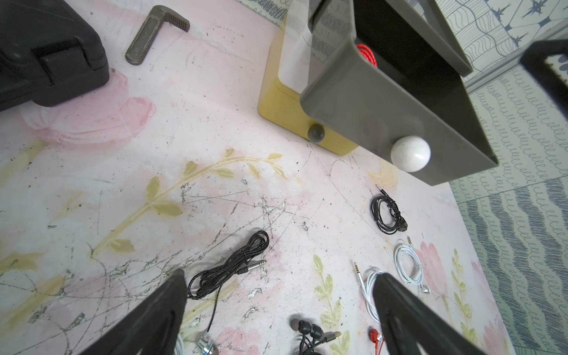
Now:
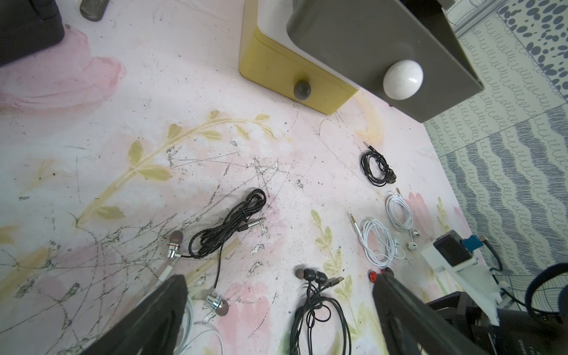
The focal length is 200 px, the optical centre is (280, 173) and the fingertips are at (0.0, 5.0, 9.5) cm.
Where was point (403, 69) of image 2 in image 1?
[410, 145]
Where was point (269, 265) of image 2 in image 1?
[265, 312]
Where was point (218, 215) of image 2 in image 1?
[220, 255]
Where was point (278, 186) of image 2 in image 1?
[283, 228]
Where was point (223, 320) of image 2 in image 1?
out of view
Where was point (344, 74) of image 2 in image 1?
[353, 139]
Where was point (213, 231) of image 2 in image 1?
[213, 274]
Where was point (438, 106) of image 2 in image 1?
[449, 175]
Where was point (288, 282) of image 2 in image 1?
[282, 332]
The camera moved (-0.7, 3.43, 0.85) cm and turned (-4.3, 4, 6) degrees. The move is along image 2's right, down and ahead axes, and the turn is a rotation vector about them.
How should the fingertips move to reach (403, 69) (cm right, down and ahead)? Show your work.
Match in image 1: (410, 145)
Lens distortion: small, but non-square pixels can throw off triangulation
Estimated depth ≈ 16.0 cm
Right of the camera ≈ 9.9 cm
Down from the camera ≈ -7.8 cm
From the fingertips = (right, down, depth) - fingertips = (9.9, -7.8, 16.0) - (0.0, 5.0, 9.5) = (9.9, -12.8, 6.5) cm
Between the fingers? no
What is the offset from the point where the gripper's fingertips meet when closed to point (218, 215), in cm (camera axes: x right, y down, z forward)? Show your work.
Match in image 1: (220, 255)
Lens distortion: small, but non-square pixels can throw off triangulation
Estimated depth ≈ 22.3 cm
Right of the camera ≈ -6.9 cm
Down from the camera ≈ 4.5 cm
From the fingertips = (right, down, depth) - fingertips = (-6.9, 4.5, 22.3) - (0.0, 5.0, 9.5) = (-6.9, -0.5, 12.8) cm
Between the fingers? no
